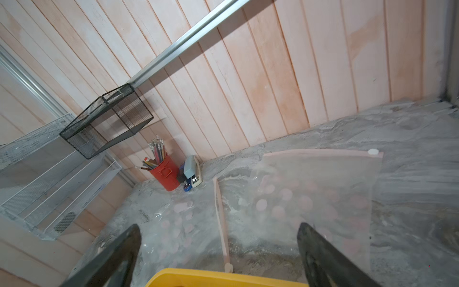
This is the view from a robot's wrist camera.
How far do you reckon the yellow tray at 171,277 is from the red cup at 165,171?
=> They're about 362 millimeters apart.
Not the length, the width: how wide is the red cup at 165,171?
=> Maybe 114 millimeters.
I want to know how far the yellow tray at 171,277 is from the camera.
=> Around 293 millimeters.
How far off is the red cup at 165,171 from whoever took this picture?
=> Maybe 610 millimeters.
